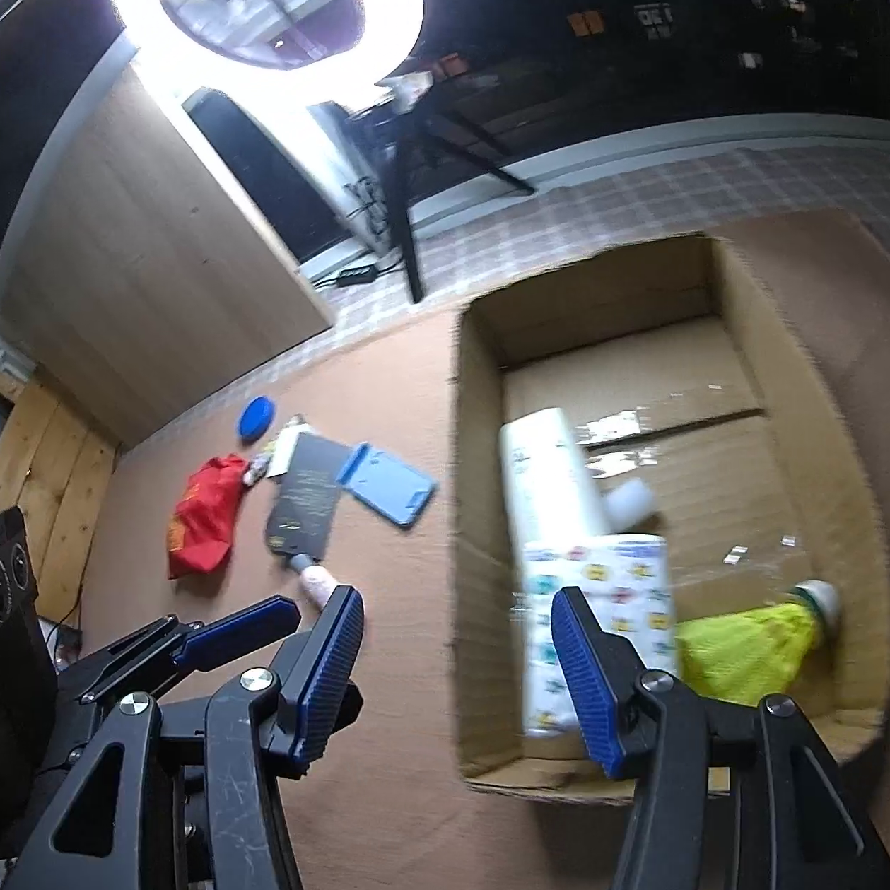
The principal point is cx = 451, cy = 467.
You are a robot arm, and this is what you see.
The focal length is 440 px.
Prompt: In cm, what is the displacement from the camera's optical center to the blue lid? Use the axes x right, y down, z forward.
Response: (-20.4, -6.9, 41.7)

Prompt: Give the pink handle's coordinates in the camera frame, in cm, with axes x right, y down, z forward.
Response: (-8.8, 6.7, 27.0)

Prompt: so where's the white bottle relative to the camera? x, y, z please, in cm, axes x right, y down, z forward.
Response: (4.5, 0.0, 21.0)

